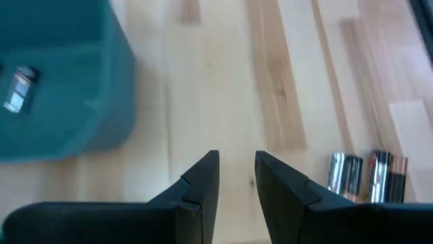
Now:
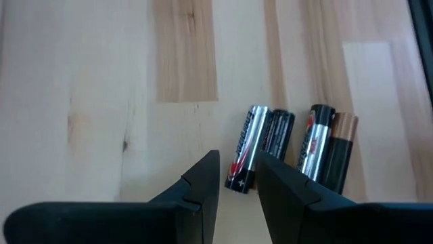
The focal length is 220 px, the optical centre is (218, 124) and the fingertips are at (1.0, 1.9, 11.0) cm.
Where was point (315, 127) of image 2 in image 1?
[378, 165]
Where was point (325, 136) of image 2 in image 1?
[386, 172]
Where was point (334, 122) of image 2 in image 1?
[390, 161]
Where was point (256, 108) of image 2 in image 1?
[337, 154]
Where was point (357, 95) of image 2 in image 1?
[404, 141]
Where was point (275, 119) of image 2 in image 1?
[351, 162]
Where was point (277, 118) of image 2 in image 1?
[351, 160]
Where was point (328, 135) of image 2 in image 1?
[388, 171]
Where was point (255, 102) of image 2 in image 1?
[333, 149]
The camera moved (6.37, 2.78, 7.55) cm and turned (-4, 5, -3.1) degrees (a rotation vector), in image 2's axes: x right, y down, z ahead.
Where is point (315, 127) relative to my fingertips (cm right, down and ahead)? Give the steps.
Match in image 1: (378, 165)
Lens distortion: small, but the shift is too small to rely on once the turn is undone
Estimated depth: about 12.3 cm
Right of the camera = (x - centre x) * depth / focal length = (315 - 218) * 12.3 / 220 = 5.4 cm
Down from the camera = (y - centre y) * depth / focal length = (127 - 124) * 12.3 / 220 = 0.2 cm
Offset = (right, down, depth) - fingertips = (5.4, 0.2, 12.3) - (1.0, 1.9, 11.0) = (4.4, -1.7, 1.3) cm
Between the fingers? no
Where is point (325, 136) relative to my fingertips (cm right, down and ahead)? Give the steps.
Match in image 1: (386, 172)
Lens distortion: small, but the shift is too small to rely on once the turn is undone
Estimated depth: about 12.2 cm
Right of the camera = (x - centre x) * depth / focal length = (325 - 218) * 12.2 / 220 = 5.9 cm
Down from the camera = (y - centre y) * depth / focal length = (136 - 124) * 12.2 / 220 = 0.7 cm
Offset = (right, down, depth) - fingertips = (5.9, 0.7, 12.2) - (1.0, 1.9, 11.0) = (4.9, -1.2, 1.2) cm
Between the fingers? no
